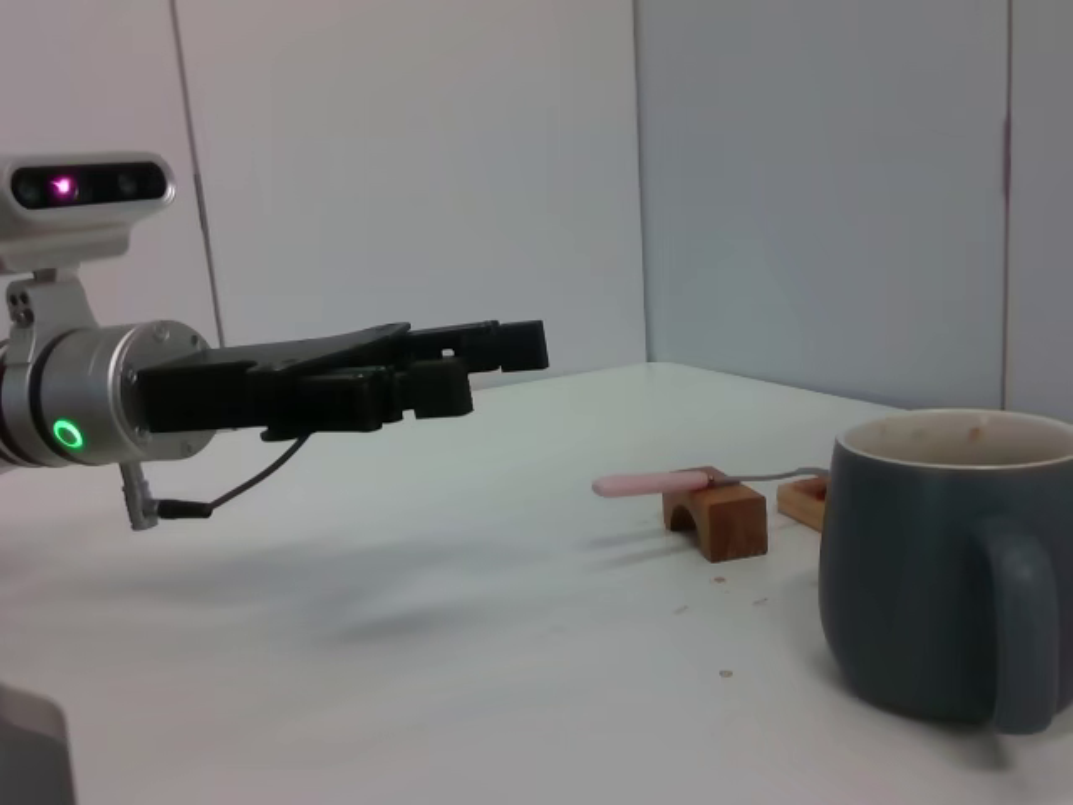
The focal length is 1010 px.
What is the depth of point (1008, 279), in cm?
67.5
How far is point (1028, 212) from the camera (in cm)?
65.4
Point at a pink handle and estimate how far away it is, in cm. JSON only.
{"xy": [658, 482], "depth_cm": 48.7}
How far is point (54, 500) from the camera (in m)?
0.671
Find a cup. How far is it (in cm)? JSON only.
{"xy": [948, 520], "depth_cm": 31.2}
